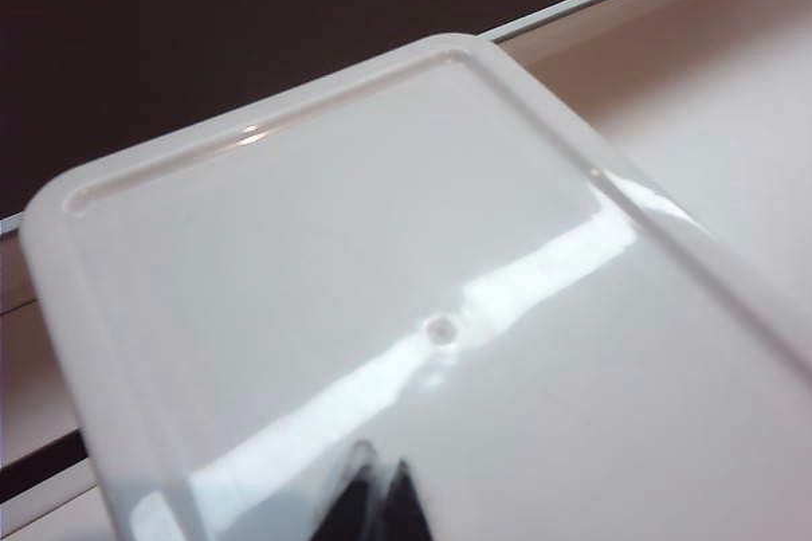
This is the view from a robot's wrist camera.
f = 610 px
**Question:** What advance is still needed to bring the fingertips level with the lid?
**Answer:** roughly 42 millimetres

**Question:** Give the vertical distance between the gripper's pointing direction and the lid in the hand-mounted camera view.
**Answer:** 18 millimetres up

